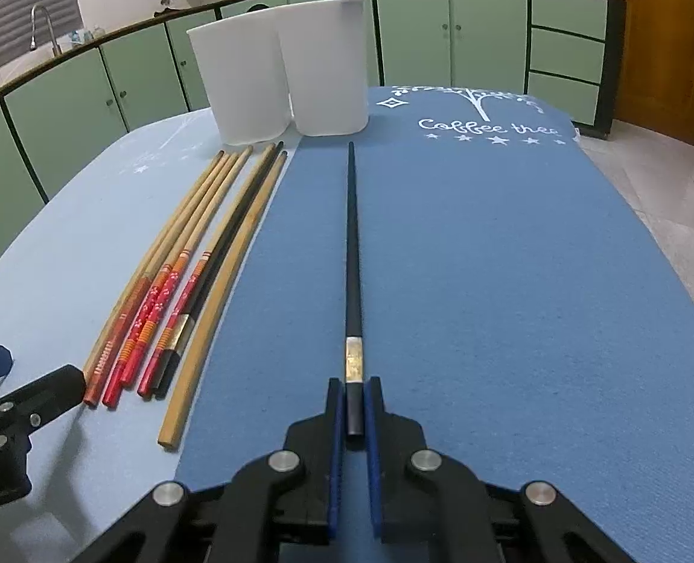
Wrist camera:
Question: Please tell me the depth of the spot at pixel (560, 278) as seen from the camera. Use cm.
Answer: 16.0

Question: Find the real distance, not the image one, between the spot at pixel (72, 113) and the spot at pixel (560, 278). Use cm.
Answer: 168.5

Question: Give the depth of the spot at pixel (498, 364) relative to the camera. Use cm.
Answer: 13.2

